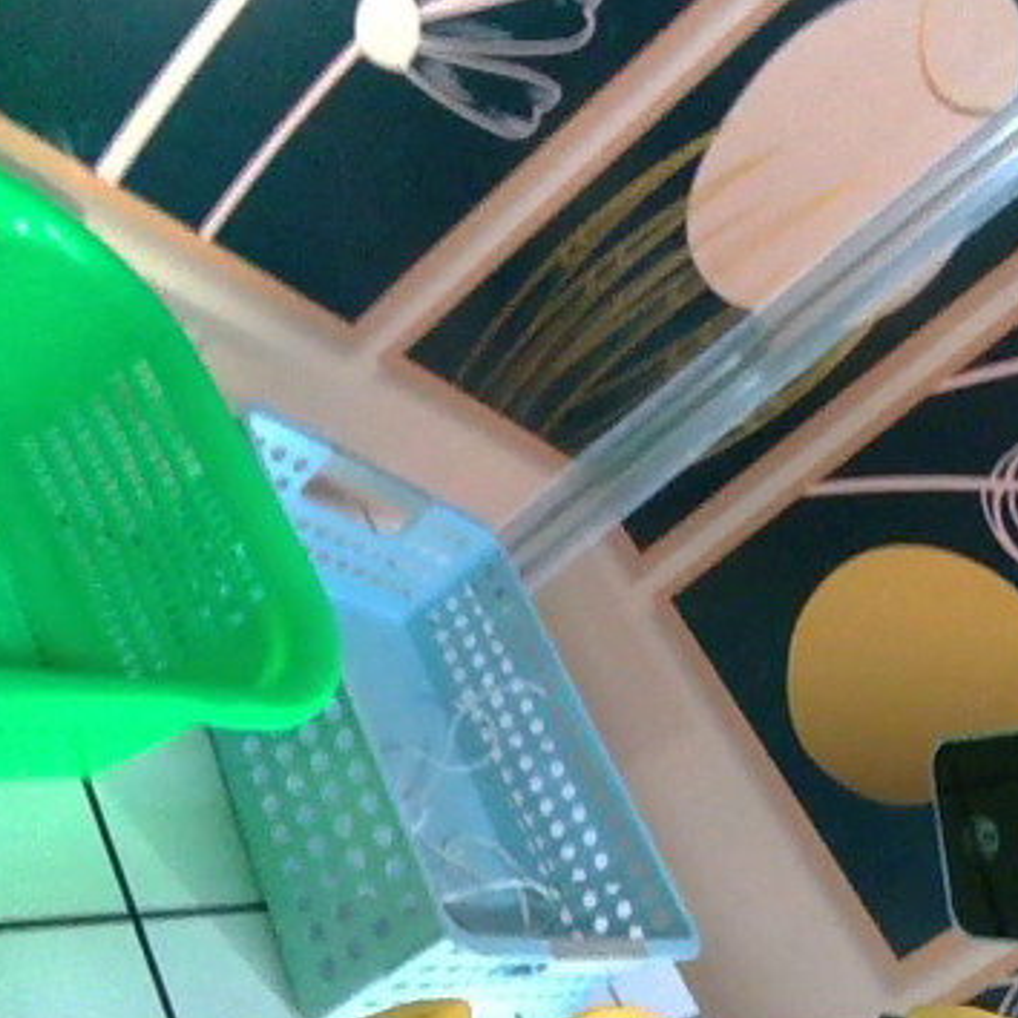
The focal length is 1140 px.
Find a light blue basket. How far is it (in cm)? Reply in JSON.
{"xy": [450, 841], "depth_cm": 60.0}
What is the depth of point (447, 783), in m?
0.636
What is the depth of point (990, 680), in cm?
75.2
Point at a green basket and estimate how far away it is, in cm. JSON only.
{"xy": [33, 567], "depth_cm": 46.3}
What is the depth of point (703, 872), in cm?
81.1
